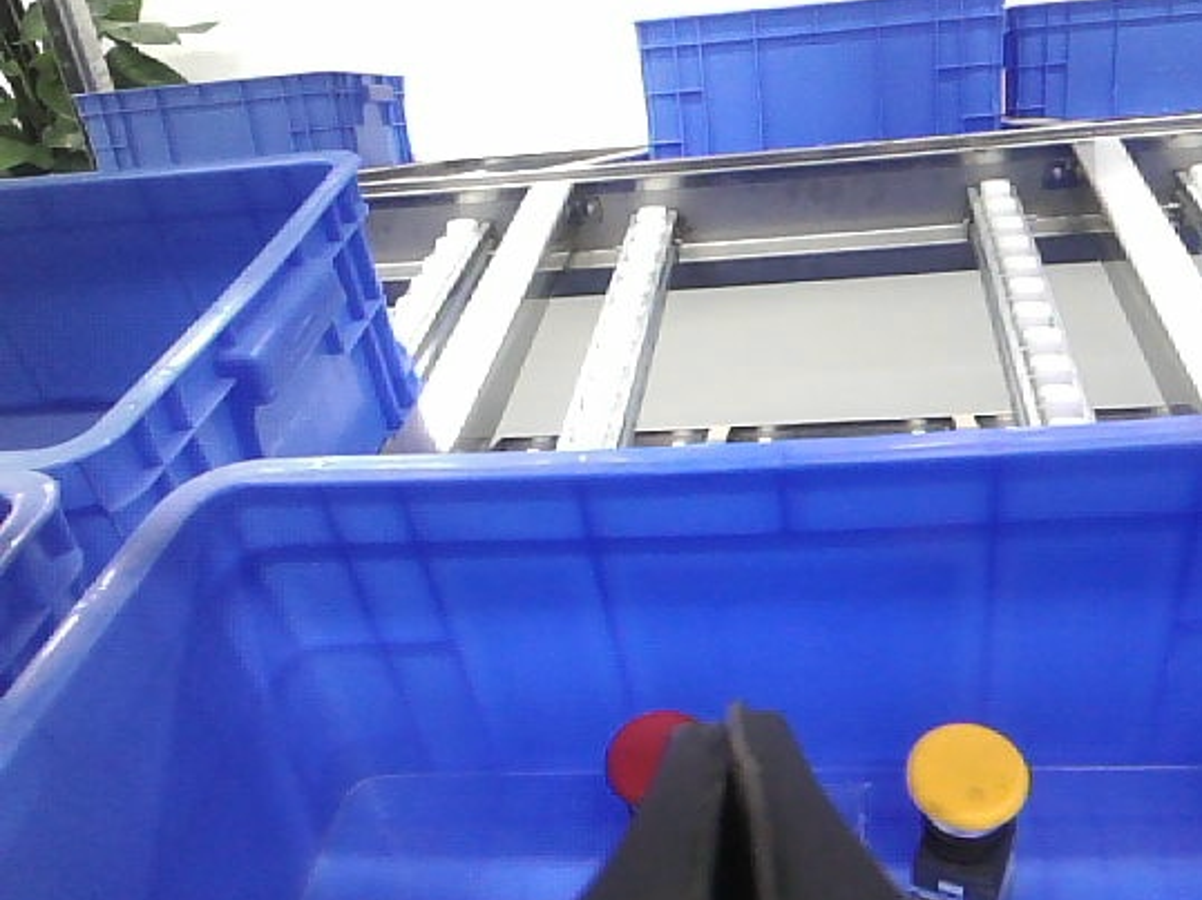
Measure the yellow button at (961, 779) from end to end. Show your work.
True span ≈ 3.8 cm
Endpoints: (908, 779), (1028, 779)
Span in the image = 1028 - 908 = 120 px
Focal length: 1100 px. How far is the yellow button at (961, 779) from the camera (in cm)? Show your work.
Depth = focal length * true span / span in the image = 1100 * 3.8 / 120 = 34.8 cm
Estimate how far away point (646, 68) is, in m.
1.370
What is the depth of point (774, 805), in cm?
9.3
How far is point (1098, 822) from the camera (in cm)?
42.7
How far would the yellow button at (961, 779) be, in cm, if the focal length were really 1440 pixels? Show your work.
Depth = focal length * true span / span in the image = 1440 * 3.8 / 120 = 45.6 cm
